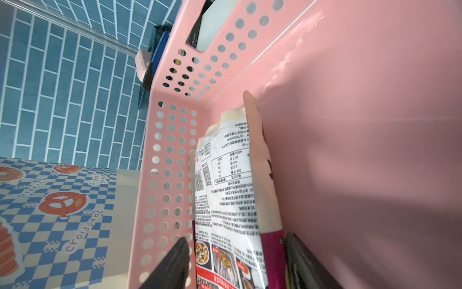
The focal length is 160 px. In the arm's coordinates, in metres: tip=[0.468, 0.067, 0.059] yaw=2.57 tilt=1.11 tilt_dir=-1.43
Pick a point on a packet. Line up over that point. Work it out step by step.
Packet: pixel (238, 227)
Spot straight below the gripper: (234, 242)
Offset right in the picture ~ 0.004 m
Offset up in the picture ~ 0.009 m
Picture right, in the arm's axes = (cos(yaw), sin(yaw)) = (cos(2.57), sin(2.57)) = (-0.841, 0.541)
Picture up, in the arm's axes = (-sin(yaw), cos(yaw)) = (-0.541, -0.841)
Move = offset right * picture right + offset up * picture up = 0.004 * (-0.841, 0.541) + 0.009 * (-0.541, -0.841) = (-0.008, -0.005) m
Goal = tip + move = (0.468, 0.067) + (-0.008, -0.005) = (0.460, 0.062) m
Length of the move = sqrt((-0.008)**2 + (-0.005)**2) = 0.009 m
Lined up before the move (within 0.02 m)? 0.009 < 0.02, so yes
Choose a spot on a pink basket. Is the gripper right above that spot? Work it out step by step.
Pink basket: pixel (361, 112)
Spot straight below the gripper: (234, 242)
Offset right in the picture ~ 0.062 m
Offset up in the picture ~ 0.066 m
Picture right, in the arm's axes = (cos(yaw), sin(yaw)) = (cos(2.57), sin(2.57)) = (-0.841, 0.541)
Picture up, in the arm's axes = (-sin(yaw), cos(yaw)) = (-0.541, -0.841)
Move = offset right * picture right + offset up * picture up = 0.062 * (-0.841, 0.541) + 0.066 * (-0.541, -0.841) = (-0.088, -0.022) m
Goal = tip + move = (0.468, 0.067) + (-0.088, -0.022) = (0.380, 0.045) m
Length of the move = sqrt((-0.088)**2 + (-0.022)**2) = 0.091 m
Lined up (within 0.02 m)? 0.091 >= 0.02, so no
